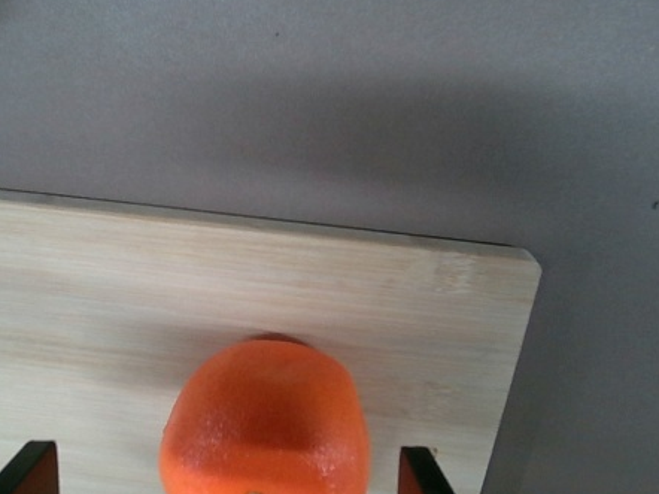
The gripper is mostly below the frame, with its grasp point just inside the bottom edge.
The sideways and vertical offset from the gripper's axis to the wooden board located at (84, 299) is 2.4 inches to the left and 1.6 inches up.
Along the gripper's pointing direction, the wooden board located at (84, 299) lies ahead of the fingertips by 2.5 inches.
